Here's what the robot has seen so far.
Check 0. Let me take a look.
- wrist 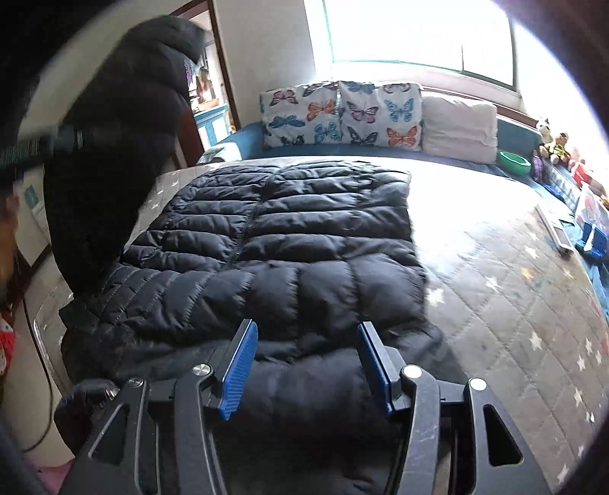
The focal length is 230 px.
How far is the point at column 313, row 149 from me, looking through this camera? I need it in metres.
1.43m.

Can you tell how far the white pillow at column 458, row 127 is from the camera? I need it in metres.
1.22m.

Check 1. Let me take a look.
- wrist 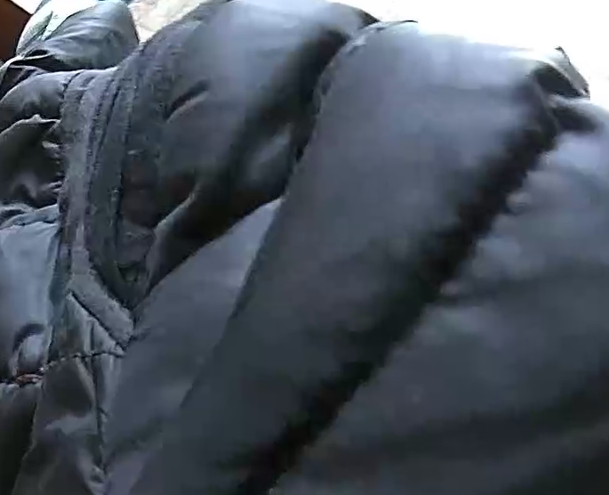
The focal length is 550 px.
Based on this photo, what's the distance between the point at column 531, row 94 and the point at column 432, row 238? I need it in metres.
0.02m.

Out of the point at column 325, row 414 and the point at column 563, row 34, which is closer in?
The point at column 325, row 414.

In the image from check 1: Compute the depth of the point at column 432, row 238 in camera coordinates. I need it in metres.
0.06m.

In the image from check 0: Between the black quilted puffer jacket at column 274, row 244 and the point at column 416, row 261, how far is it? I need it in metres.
0.16m.

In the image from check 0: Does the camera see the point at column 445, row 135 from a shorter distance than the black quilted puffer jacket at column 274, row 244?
No.

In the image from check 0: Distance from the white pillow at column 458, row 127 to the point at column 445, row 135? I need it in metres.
0.14m.

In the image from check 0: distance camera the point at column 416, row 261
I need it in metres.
0.23m.

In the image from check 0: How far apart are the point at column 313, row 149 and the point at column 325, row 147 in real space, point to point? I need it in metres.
0.10m.

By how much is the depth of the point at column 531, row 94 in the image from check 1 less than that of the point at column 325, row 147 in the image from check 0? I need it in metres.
1.40m.

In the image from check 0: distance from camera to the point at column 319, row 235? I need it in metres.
0.28m.

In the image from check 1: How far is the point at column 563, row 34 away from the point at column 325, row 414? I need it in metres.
0.15m.

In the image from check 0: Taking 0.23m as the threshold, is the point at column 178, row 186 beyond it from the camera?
Yes.

